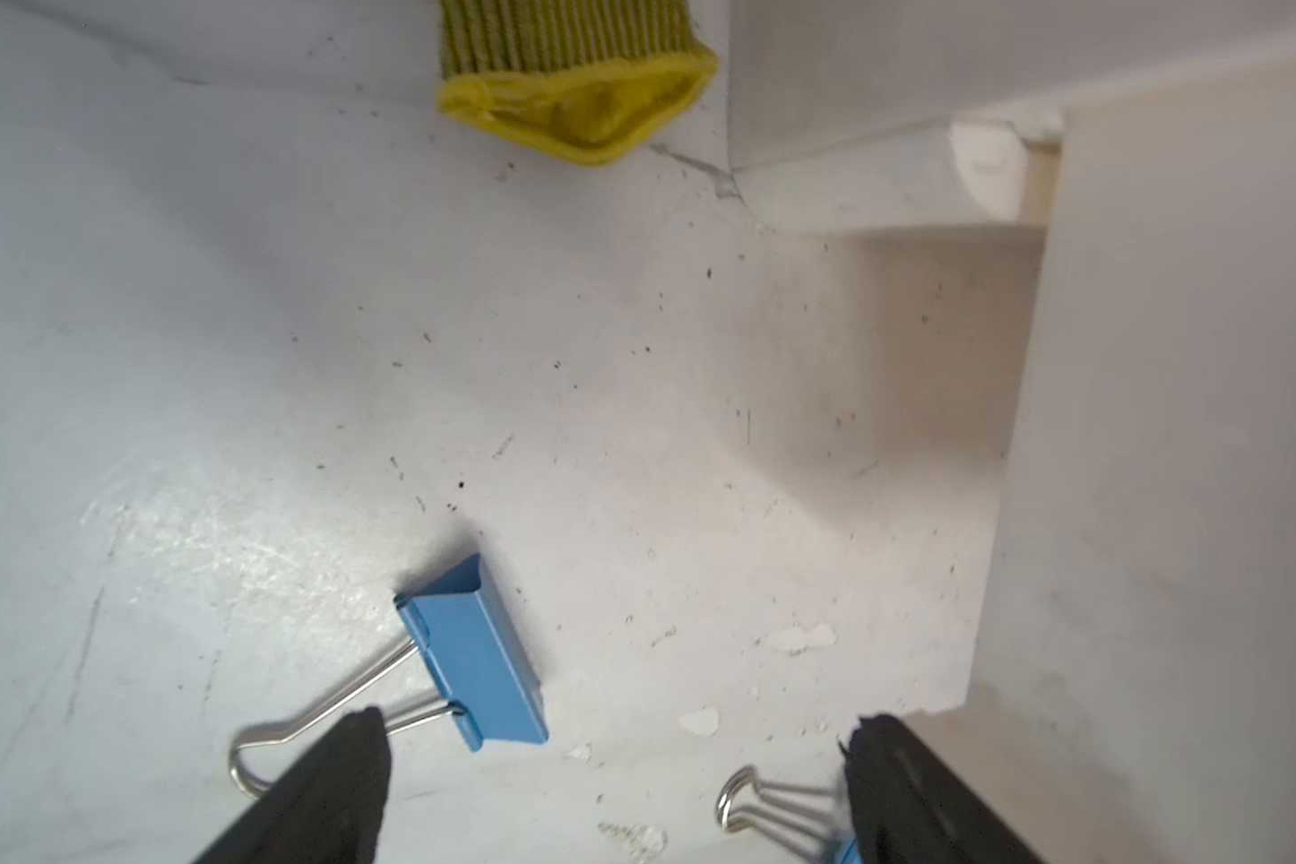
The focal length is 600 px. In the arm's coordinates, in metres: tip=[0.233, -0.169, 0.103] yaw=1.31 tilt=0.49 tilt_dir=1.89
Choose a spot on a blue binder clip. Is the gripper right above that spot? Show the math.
Blue binder clip: at (465, 641)
Going straight down, the gripper lands at: (503, 529)
Offset right in the image ≈ -0.014 m
Offset up in the image ≈ -0.024 m
Image right, in the arm's axes = (cos(yaw), sin(yaw)) = (cos(1.31), sin(1.31)) = (0.258, 0.966)
Image up, in the arm's axes = (-sin(yaw), cos(yaw)) = (-0.966, 0.258)
Move = offset right * image right + offset up * image up = -0.014 * (0.258, 0.966) + (-0.024) * (-0.966, 0.258) = (0.020, -0.020) m
New position = tip + move = (0.233, -0.169) + (0.020, -0.020) = (0.253, -0.189) m
Length of the move = sqrt(0.020^2 + (-0.020)^2) = 0.028 m
Lined up (within 0.02 m)? 0.028 >= 0.02, so no
